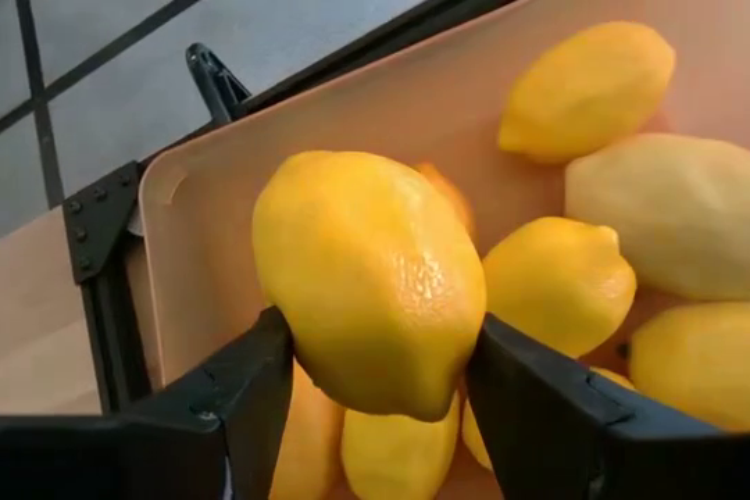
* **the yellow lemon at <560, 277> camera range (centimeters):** 16
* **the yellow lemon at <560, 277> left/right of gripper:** right
